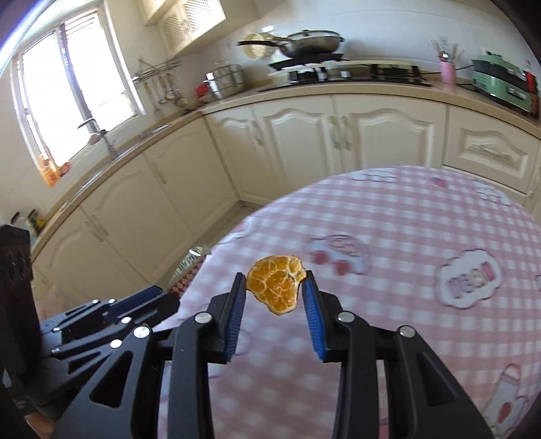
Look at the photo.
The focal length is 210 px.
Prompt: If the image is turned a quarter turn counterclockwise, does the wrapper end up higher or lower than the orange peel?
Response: lower

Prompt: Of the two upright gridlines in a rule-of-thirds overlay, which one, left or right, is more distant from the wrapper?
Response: right

